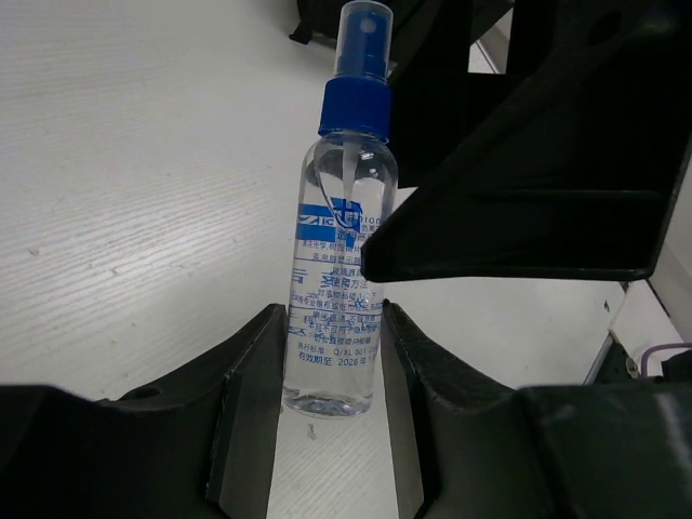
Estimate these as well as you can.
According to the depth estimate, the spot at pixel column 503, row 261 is 11.8 centimeters from the camera.
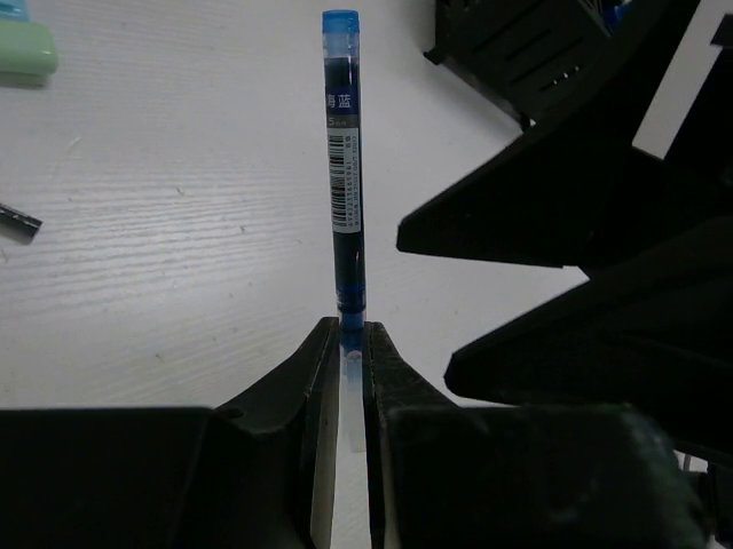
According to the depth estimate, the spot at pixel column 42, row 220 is 20.7 centimeters from the camera.
